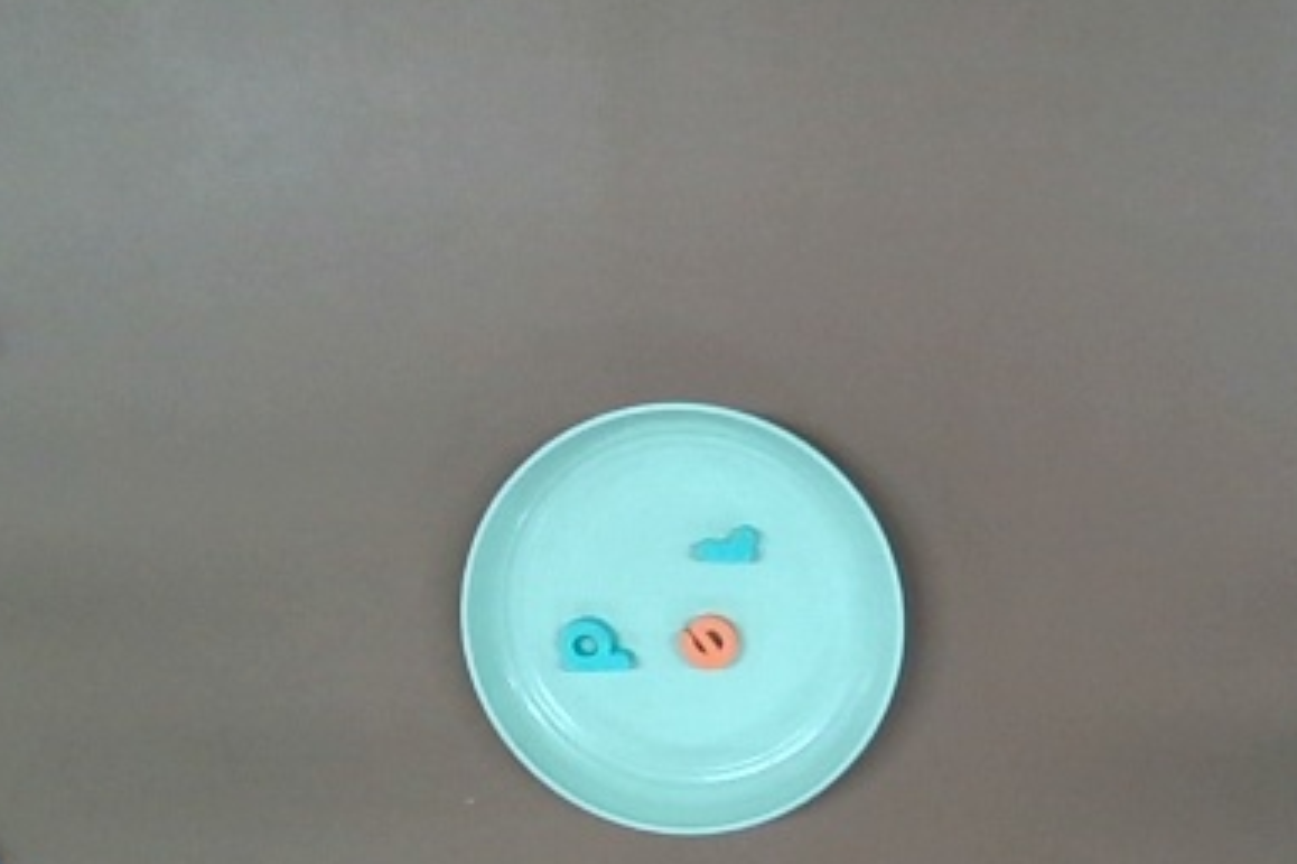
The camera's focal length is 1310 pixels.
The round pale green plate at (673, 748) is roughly 19.9 cm across.
